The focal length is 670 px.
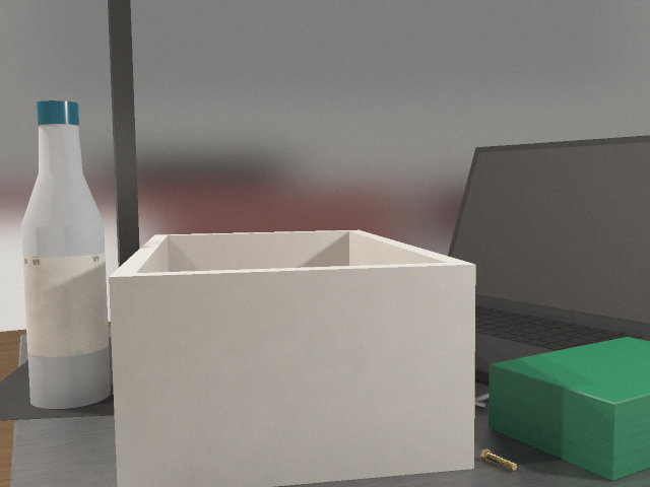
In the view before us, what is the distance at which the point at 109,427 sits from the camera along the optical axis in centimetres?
46.2

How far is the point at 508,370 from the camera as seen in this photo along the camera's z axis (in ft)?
1.42

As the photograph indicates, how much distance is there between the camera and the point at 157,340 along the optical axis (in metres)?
0.35

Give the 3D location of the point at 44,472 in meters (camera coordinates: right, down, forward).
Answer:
(-0.165, 0.134, 0.391)

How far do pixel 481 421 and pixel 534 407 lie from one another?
0.194 feet

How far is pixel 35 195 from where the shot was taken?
500mm

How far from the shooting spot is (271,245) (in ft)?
2.12

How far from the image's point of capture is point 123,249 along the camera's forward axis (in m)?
2.06

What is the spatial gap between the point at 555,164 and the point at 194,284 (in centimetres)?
60.9

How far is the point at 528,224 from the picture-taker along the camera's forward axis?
2.742 feet

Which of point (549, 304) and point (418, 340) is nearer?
point (418, 340)

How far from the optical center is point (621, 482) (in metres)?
0.37

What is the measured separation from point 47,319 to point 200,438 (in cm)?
20.2

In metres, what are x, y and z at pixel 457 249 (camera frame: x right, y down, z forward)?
(0.183, 0.008, 0.919)

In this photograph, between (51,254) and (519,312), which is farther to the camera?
(519,312)

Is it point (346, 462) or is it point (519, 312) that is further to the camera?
point (519, 312)

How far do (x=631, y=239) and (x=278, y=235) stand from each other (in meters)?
0.38

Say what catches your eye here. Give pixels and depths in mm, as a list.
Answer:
- bottle (64, 271): 494 mm
- bolt (497, 460): 391 mm
- box (579, 405): 385 mm
- laptop (557, 246): 794 mm
